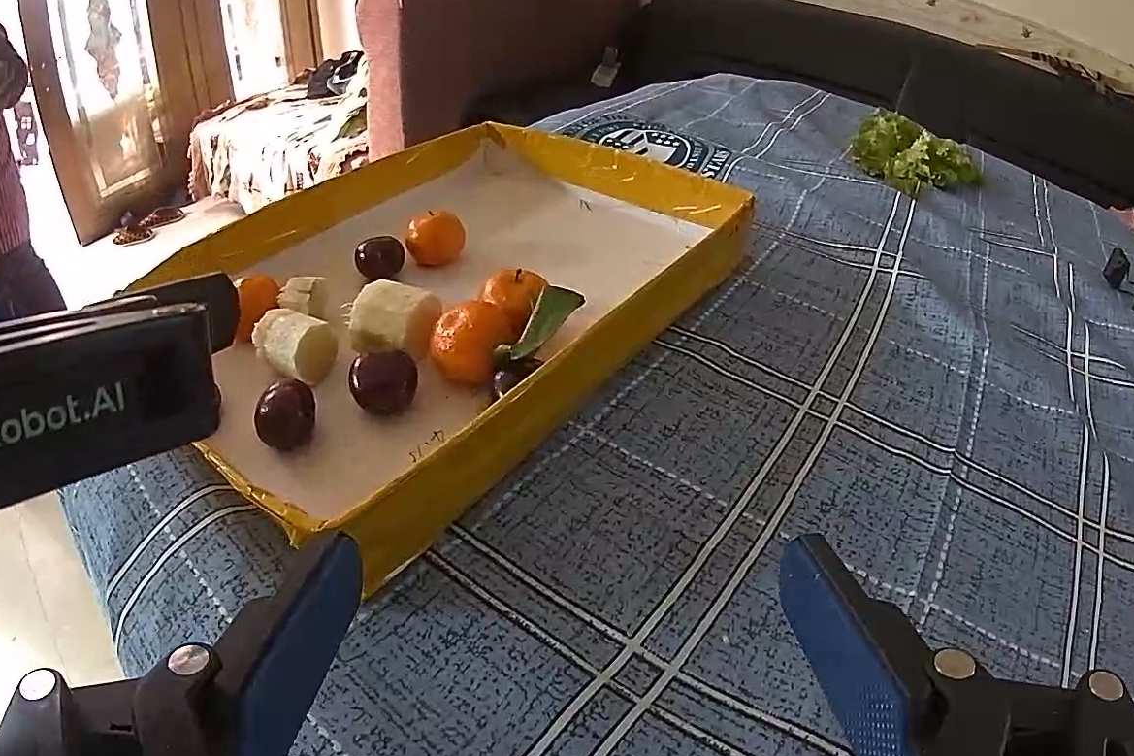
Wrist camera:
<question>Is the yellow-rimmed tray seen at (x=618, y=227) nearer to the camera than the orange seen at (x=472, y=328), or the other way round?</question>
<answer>The orange is the nearer one.</answer>
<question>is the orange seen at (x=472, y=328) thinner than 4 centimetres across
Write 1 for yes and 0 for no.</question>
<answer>1</answer>
